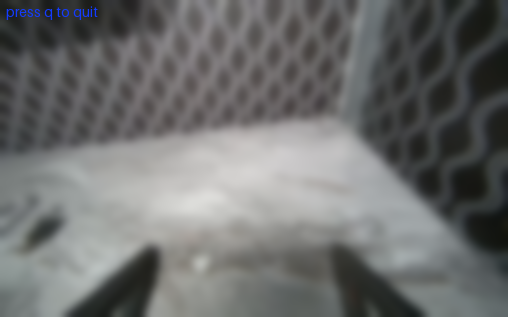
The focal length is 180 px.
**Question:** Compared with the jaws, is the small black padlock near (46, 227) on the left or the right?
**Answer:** left

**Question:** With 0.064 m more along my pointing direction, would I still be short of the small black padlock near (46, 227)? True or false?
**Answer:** true

